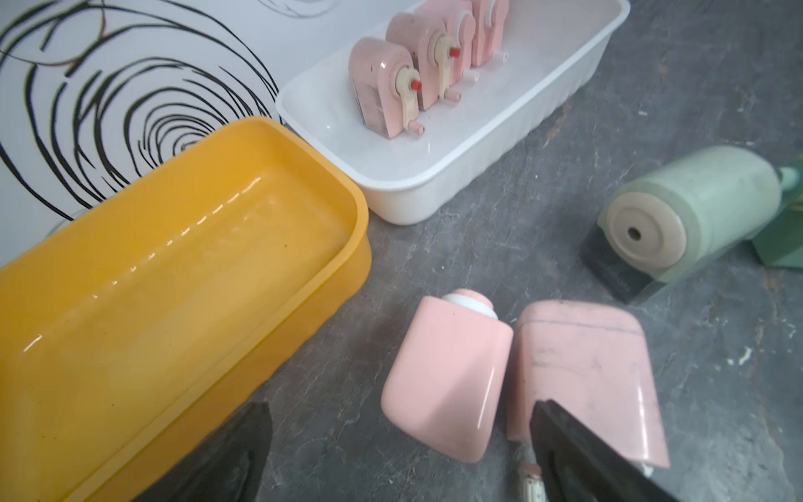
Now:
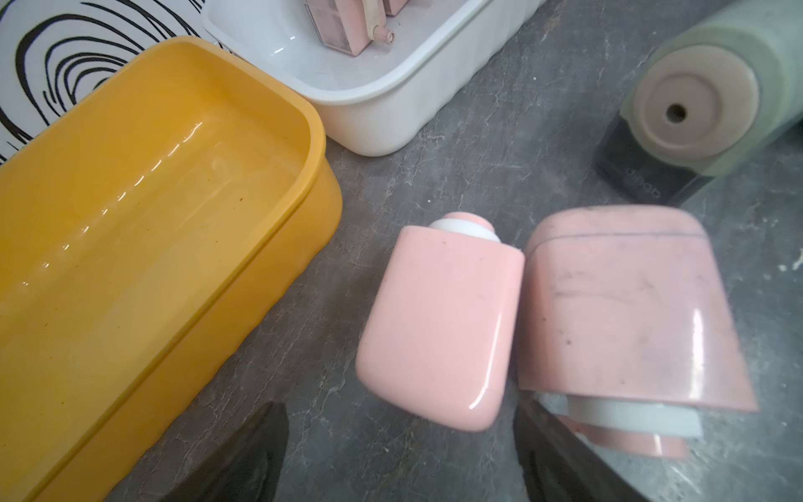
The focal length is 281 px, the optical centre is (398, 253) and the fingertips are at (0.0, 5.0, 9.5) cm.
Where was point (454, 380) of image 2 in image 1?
[455, 421]
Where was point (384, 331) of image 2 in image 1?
[404, 379]
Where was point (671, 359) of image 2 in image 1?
[609, 422]
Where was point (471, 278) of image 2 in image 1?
[473, 344]
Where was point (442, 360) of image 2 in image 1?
[447, 404]
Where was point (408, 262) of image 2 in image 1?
[426, 326]
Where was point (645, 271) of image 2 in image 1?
[596, 354]
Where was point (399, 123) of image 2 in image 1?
[424, 204]
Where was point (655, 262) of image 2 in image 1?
[604, 349]
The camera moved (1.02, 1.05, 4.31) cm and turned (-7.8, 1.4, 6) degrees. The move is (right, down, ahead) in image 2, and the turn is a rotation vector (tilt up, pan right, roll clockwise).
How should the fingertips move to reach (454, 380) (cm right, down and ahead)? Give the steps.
Same point in image 1: (455, 421)
Lens distortion: small, but non-square pixels can throw off triangulation
Depth ≈ 9.3 cm
Right of the camera ≈ 1.8 cm
Down from the camera ≈ 4.0 cm
From the fingertips = (right, down, depth) - fingertips = (1.8, 4.0, 9.3) - (0.0, 5.0, 9.5) = (1.8, -1.0, -0.2) cm
Is that point where the fingertips would close? maybe
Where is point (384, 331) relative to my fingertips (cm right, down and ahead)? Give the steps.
Same point in image 1: (404, 379)
Lens distortion: small
Without the rotation = (404, 379) rotated by (7.8, -1.4, -6) degrees = (408, 335)
Parallax in x = 408 - 384 = 24 px
Pixels from centre = 408 - 398 = 10 px
Depth = (focal length × move right - pixels from centre × move ahead) / parallax = (281 × 1.02 - 10 × 4.31) / 24 = (286.62 - 43.1) / 24 = 243.52 / 24 = 10.1 cm
Right of the camera = (x - centre x) × depth / focal length = (384 - 398) × 10.1 / 281 = -0.5 cm
Down from the camera = (y - centre y) × depth / focal length = (331 - 253) × 10.1 / 281 = 2.8 cm
From the fingertips = (right, down, depth) - fingertips = (-0.5, 2.8, 10.1) - (0.0, 5.0, 9.5) = (-0.5, -2.2, 0.6) cm
Is that point where the fingertips would close? no
